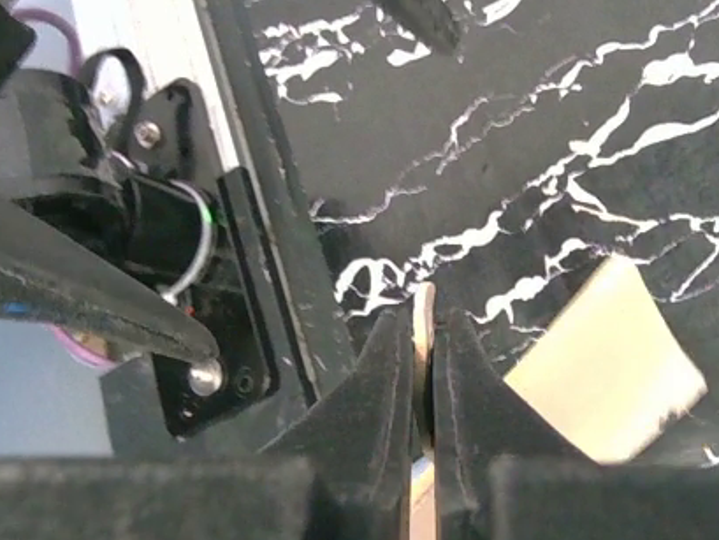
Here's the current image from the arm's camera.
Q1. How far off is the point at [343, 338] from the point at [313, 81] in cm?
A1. 14.0

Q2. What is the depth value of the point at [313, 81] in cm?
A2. 41.1

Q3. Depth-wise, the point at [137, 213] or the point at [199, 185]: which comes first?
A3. point at [137, 213]

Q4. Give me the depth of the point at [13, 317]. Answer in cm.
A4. 15.2

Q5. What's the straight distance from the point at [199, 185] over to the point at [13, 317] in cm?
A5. 28.3

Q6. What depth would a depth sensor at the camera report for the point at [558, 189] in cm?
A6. 32.8

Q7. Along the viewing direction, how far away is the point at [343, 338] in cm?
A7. 37.5

